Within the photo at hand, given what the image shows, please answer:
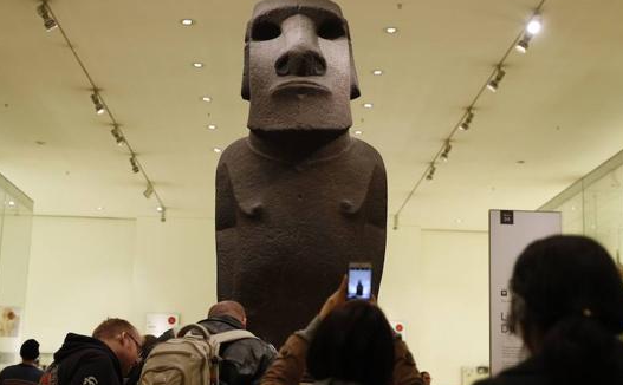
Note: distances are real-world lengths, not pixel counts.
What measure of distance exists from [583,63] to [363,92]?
2712 millimetres

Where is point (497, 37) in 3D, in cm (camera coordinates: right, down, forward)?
(195, -163, 956)

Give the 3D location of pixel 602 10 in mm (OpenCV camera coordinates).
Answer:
(2824, -1773, 8811)

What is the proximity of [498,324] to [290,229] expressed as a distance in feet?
4.55

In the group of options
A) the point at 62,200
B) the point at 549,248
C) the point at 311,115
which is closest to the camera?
the point at 549,248

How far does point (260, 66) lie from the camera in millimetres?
5151

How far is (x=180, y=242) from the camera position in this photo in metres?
18.9

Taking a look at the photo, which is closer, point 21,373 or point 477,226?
point 21,373

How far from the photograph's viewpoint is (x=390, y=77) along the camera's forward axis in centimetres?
1086

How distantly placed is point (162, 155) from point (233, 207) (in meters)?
9.52

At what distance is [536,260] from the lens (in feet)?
5.96

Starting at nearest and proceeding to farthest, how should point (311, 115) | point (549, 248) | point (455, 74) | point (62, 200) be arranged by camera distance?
point (549, 248)
point (311, 115)
point (455, 74)
point (62, 200)

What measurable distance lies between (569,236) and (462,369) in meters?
18.0

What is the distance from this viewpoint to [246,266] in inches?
200

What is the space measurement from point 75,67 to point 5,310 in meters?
3.81

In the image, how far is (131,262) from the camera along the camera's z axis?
1955 cm

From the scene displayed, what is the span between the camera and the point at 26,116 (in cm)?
1274

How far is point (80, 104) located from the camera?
1219 cm

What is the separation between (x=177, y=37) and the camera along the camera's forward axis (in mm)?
9807

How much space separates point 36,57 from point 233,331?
721cm

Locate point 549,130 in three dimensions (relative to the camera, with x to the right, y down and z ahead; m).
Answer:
(3.32, -0.87, 12.69)

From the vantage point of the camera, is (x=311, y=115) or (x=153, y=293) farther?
(x=153, y=293)

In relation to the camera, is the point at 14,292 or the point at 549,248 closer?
the point at 549,248
